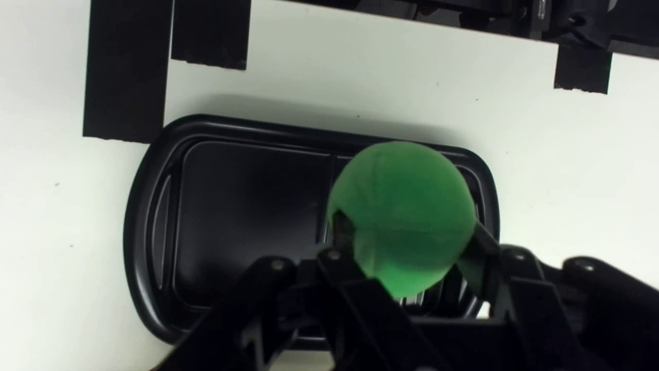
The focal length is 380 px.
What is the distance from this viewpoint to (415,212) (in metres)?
0.148

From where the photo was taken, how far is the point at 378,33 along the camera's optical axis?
275 mm

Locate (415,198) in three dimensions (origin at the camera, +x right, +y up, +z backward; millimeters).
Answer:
(33, -4, -149)

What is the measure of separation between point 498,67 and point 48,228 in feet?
1.127

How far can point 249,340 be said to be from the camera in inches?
3.61

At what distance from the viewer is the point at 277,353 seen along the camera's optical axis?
11.4cm

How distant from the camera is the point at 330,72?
10.75 inches

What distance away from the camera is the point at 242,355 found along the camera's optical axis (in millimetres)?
87

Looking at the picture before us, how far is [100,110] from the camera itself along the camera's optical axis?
251 millimetres

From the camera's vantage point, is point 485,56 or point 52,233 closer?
point 52,233

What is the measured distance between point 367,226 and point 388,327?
0.068 m

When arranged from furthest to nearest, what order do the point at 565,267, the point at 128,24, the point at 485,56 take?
the point at 485,56 → the point at 128,24 → the point at 565,267

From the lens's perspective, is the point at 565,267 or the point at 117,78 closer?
the point at 565,267

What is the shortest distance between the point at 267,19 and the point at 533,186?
24.5 cm

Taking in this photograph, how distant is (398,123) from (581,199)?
17.3cm

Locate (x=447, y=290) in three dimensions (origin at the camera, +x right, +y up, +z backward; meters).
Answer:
(0.091, -0.082, -0.298)

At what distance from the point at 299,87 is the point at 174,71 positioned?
85 mm

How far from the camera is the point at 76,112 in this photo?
248mm

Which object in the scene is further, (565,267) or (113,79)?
(113,79)

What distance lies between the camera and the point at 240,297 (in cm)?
10.3

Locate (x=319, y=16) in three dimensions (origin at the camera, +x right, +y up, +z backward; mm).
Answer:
(-9, 120, -267)

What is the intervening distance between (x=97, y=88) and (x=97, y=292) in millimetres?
139

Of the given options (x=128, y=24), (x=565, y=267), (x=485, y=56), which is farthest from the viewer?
(x=485, y=56)
